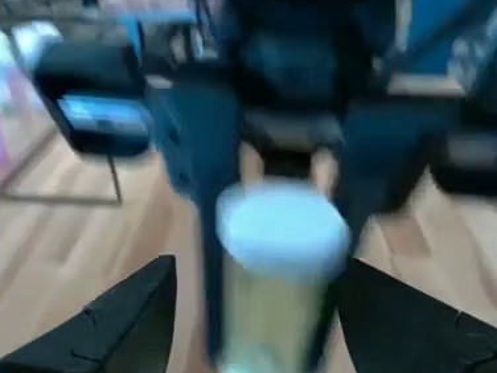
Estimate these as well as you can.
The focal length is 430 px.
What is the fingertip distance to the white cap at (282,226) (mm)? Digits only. 22
